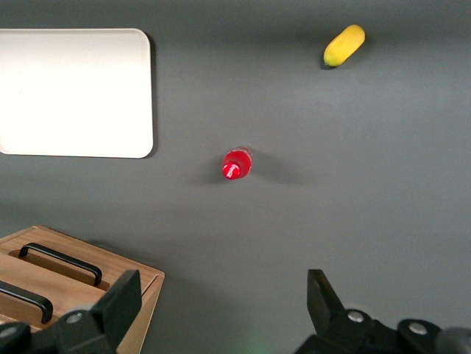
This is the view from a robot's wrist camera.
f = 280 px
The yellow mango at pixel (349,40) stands 5 centimeters high.
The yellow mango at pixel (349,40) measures 4 centimeters across.
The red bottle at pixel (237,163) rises 18 centimeters from the work surface.
